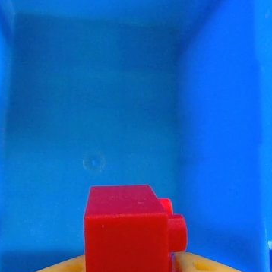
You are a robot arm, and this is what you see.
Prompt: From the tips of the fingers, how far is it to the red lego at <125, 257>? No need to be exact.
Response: Estimated at 0.03 m.

